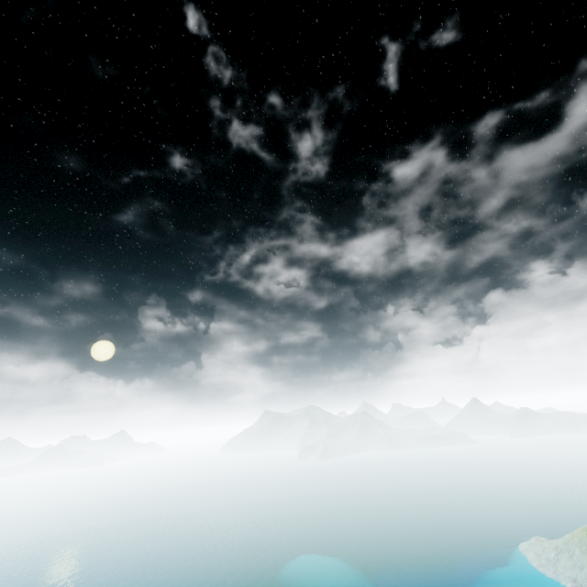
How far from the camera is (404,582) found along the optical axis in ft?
245

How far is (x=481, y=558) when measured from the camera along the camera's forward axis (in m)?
79.2

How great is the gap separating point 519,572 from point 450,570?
66.6ft

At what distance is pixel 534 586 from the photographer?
5916 centimetres

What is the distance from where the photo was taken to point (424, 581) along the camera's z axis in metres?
74.3

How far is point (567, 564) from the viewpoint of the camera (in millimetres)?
59375

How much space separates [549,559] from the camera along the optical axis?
63.1m

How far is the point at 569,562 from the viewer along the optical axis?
2338 inches

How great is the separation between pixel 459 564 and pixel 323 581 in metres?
39.2

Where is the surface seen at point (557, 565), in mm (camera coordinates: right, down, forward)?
(54608, 56318, 60781)

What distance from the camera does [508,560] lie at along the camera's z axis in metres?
73.6

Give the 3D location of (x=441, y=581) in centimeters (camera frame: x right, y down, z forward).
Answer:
(3621, 7052, 7175)

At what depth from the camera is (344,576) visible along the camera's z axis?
71688 millimetres

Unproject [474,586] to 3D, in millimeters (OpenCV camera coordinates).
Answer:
(40271, 65148, 65250)

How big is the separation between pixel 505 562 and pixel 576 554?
73.0 feet
